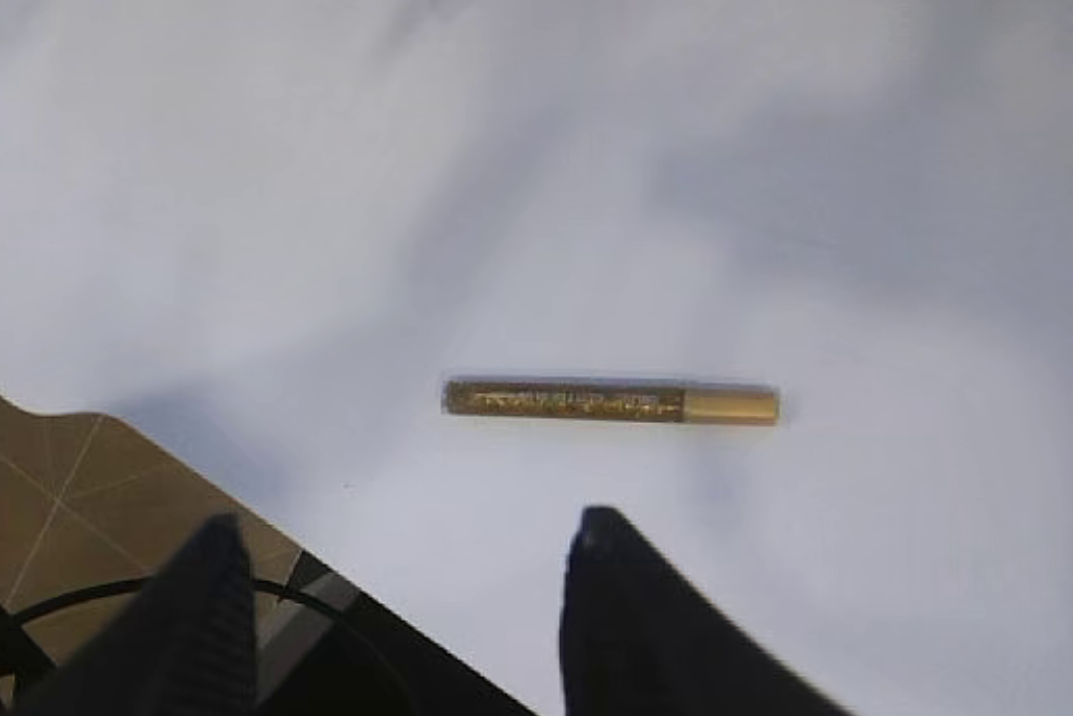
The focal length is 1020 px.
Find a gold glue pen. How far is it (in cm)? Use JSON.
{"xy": [470, 396], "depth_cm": 41.8}
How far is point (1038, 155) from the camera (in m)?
0.359
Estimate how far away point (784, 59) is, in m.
0.395
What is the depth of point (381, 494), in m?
0.439
